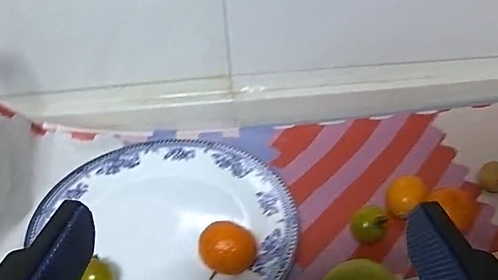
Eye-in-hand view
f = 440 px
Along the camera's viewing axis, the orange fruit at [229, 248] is 0.28 m out.
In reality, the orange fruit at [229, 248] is 0.04 m wide.
